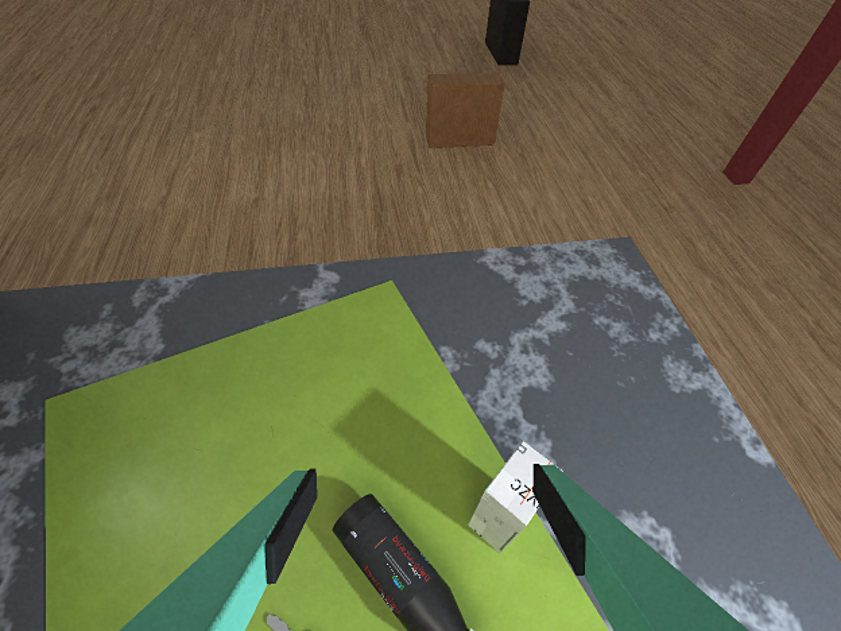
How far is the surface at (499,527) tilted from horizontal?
approximately 90 degrees

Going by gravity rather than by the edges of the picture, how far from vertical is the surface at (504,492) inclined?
approximately 89 degrees

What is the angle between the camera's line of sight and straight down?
approximately 38 degrees

